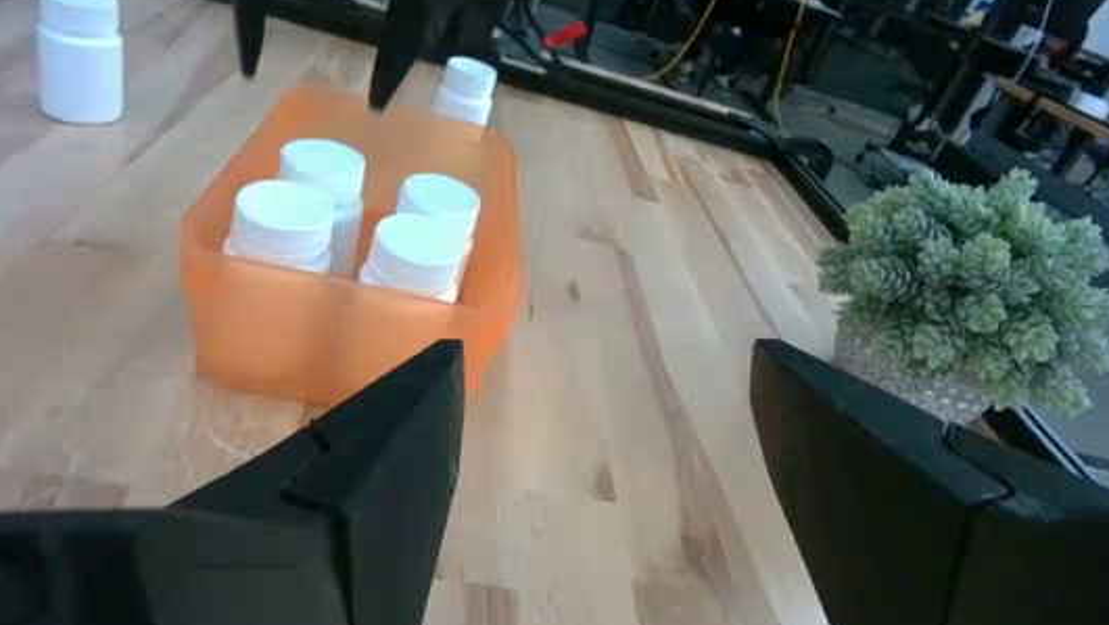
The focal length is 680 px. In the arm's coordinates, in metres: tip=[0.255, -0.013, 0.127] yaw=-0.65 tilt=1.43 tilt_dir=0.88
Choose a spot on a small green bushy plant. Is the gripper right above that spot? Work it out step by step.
Small green bushy plant: pixel (972, 295)
Spot straight below the gripper: below the image
Error right in the image ≈ 0.218 m
Error up in the image ≈ 0.201 m
Image right, in the arm's axes = (cos(yaw), sin(yaw)) = (cos(-0.65), sin(-0.65)) = (0.796, -0.605)
Image up, in the arm's axes = (-sin(yaw), cos(yaw)) = (0.605, 0.796)
Move = error right × image right + error up × image up = 0.218 × (0.796, -0.605) + 0.201 × (0.605, 0.796) = (0.295, 0.028) m
Target = tip + move = (0.255, -0.013) + (0.295, 0.028) = (0.550, 0.015) m
Length of the move = √(0.295² + 0.028²) = 0.296 m
Lined up (within 0.02 m)? 0.296 ≥ 0.02, so no
